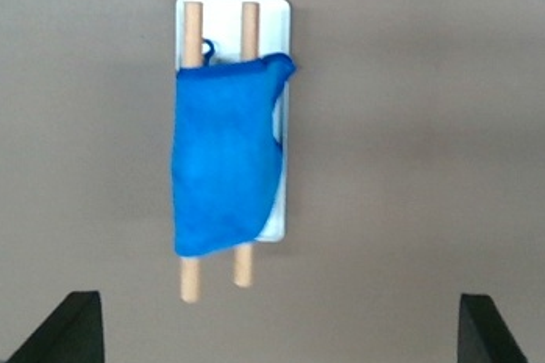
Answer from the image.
Question: I need the approach-axis distance from the fingertips to the rods located at (189, 282).
(A) 17 centimetres
(B) 32 centimetres
(C) 61 centimetres
(D) 9 centimetres
Answer: B

Question: what sideways move puts the gripper in line with the rods located at (189, 282)?
(A) 10 centimetres to the left
(B) 10 centimetres to the right
Answer: A

